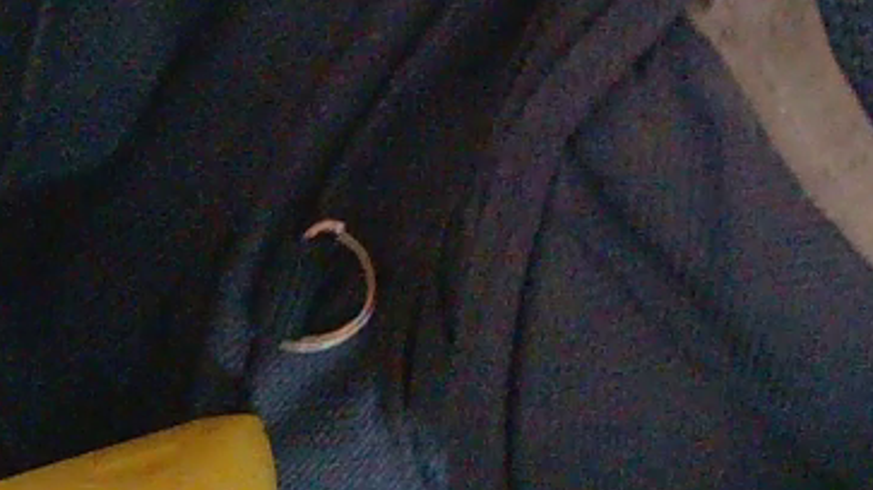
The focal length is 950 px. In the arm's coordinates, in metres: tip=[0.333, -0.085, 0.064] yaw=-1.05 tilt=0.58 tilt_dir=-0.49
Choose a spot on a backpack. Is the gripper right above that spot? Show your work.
Backpack: at (597, 30)
Where the gripper would land: (580, 456)
Offset right in the image ≈ 0.000 m
Offset up in the image ≈ 0.043 m
Image right, in the arm's axes = (cos(yaw), sin(yaw)) = (cos(-1.05), sin(-1.05)) = (0.498, -0.867)
Image up, in the arm's axes = (-sin(yaw), cos(yaw)) = (0.867, 0.498)
Move = offset right × image right + offset up × image up = 0.000 × (0.498, -0.867) + 0.043 × (0.867, 0.498) = (0.037, 0.021) m
Target = tip + move = (0.333, -0.085) + (0.037, 0.021) = (0.370, -0.064) m
Distance to move = √(0.037² + 0.021²) = 0.043 m
Lined up (within 0.02 m)? 0.043 ≥ 0.02, so no
